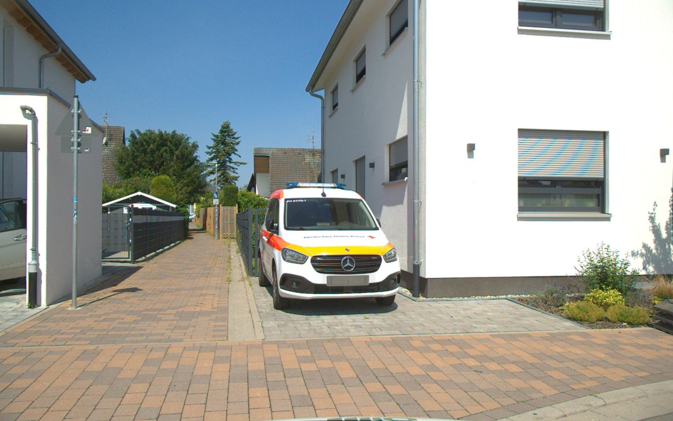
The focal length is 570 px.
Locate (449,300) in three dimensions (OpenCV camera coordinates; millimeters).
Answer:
(1690, 1403, 8910)

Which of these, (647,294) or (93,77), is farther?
(93,77)

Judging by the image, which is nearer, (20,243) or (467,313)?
(467,313)

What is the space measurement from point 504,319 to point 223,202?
114 feet

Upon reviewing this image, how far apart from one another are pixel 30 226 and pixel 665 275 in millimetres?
10398

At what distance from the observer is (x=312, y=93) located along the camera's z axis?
805 inches

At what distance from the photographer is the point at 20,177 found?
50.2 feet

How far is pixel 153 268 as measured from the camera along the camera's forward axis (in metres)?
14.7

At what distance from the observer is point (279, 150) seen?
60593 mm

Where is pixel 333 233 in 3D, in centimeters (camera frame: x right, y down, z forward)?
(-11, 36, 806)

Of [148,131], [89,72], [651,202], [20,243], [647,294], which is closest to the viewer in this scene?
[647,294]

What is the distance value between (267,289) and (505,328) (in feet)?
15.4

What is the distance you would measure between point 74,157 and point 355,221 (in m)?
5.02

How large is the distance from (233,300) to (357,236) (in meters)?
2.56

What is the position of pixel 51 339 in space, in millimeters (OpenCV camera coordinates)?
(-3135, 1356, 6095)

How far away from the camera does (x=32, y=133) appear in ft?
27.1

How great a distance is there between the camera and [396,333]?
6.61 metres

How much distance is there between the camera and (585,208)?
9871mm

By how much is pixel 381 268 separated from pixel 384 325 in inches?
33.0

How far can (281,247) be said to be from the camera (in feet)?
26.4

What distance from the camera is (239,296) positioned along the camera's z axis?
385 inches

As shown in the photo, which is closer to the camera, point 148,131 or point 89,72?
point 89,72

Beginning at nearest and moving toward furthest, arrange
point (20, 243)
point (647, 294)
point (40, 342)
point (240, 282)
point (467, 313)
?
point (40, 342) → point (467, 313) → point (647, 294) → point (20, 243) → point (240, 282)
